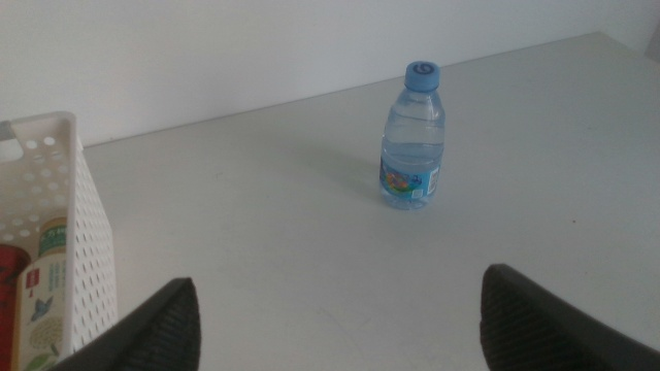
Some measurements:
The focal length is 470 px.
**Would you say the tea bottle located at (46, 289) is left or right of the gripper?**
left

**remaining end effector advance to the tea bottle located at (46, 289), in cm? No need to be exact. Number only.**
23

